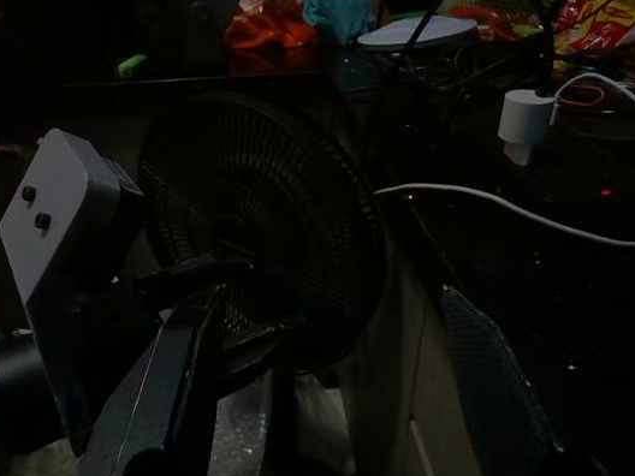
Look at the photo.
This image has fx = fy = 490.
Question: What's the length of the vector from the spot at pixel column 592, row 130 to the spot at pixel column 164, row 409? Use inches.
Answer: roughly 19.5 in

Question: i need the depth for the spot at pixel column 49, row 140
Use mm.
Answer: roughly 163 mm

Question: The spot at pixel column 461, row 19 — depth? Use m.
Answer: roughly 0.942 m

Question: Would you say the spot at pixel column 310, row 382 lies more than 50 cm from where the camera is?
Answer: yep

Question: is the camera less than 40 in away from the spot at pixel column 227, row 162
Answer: yep

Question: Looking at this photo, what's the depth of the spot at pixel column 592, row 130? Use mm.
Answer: roughly 463 mm

